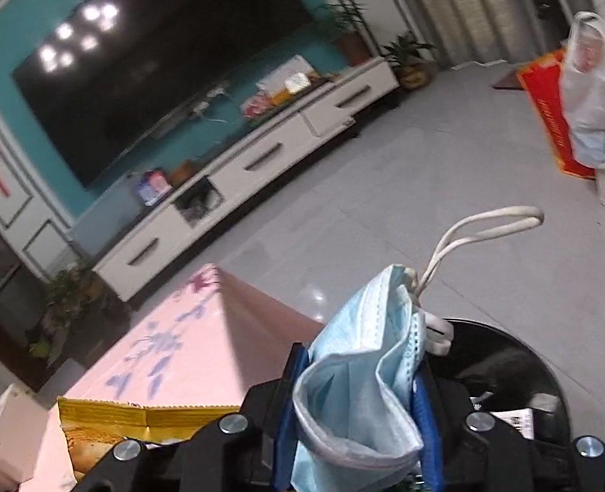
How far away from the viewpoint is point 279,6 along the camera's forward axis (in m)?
1.93

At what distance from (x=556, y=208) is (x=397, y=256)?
1.603 feet

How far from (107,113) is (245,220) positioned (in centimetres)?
108.5

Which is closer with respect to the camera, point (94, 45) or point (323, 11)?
point (94, 45)

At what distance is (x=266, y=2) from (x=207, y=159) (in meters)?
1.04

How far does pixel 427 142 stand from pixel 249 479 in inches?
65.86

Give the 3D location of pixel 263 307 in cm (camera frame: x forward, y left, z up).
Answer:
(65.9, 7.2, -11.0)

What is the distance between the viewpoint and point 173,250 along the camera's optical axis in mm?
2013

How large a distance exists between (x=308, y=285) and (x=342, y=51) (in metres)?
1.64

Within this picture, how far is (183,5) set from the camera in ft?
5.83

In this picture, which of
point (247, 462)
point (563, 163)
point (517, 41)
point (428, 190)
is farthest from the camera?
point (517, 41)

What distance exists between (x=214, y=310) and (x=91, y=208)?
69.97 inches

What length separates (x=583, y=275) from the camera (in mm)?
630

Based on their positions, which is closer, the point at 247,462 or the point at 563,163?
the point at 247,462

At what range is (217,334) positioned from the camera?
0.48 metres

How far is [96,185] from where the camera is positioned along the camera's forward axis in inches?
80.43

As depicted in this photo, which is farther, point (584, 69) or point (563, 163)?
point (563, 163)

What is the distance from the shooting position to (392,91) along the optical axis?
212.0 cm

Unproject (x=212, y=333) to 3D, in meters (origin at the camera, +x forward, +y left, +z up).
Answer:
(0.488, 0.126, -0.117)

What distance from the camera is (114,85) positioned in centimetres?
183.6

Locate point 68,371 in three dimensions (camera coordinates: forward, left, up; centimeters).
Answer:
(224.7, 179.2, -88.6)

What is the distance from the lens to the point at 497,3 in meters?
1.56

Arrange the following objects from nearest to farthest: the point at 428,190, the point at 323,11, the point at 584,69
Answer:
the point at 584,69
the point at 428,190
the point at 323,11
